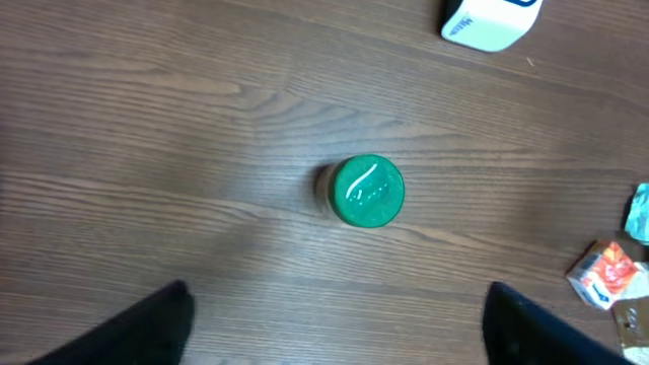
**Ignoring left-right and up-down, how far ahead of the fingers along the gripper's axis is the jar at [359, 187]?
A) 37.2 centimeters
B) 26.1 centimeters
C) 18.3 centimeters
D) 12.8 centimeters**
C

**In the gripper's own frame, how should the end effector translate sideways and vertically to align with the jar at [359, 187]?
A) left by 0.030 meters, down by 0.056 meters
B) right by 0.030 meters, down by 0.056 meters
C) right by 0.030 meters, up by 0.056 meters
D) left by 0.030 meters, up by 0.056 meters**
B

